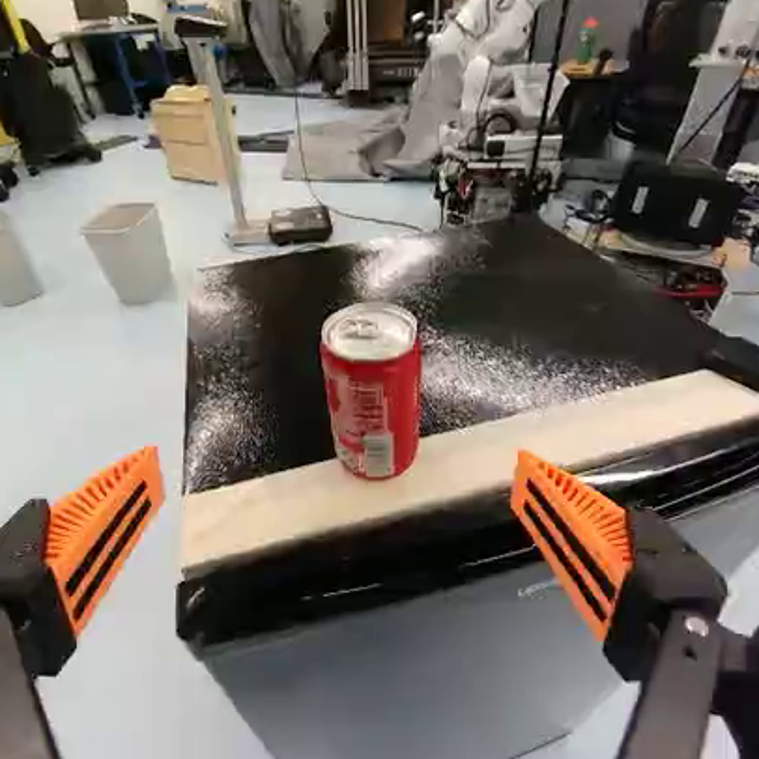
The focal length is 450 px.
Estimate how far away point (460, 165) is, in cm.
224.7
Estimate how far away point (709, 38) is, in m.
1.779
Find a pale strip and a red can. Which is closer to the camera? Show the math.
Pale strip: pixel (283, 509), depth ≈ 28.6 cm
Red can: pixel (371, 359), depth ≈ 23.1 cm
Comparison: 23.1 < 28.6
Closer: red can
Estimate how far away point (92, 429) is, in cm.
147.1
